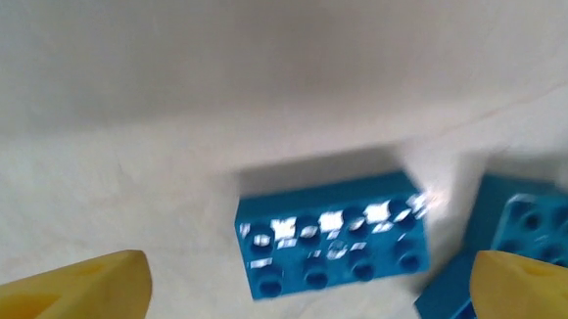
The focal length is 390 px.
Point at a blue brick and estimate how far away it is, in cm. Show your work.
Location: (314, 238)
Endpoints: (241, 250), (422, 219)
Size in pixels = √((422 - 241)² + (250 - 219)²) = 184 px
Real size ≈ 6.2 cm
Distance = focal length · real size / size in pixels = 390 · 6.2 / 184 = 13.1 cm
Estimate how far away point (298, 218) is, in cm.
12.9
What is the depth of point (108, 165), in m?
0.139
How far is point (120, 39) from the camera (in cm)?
12.7
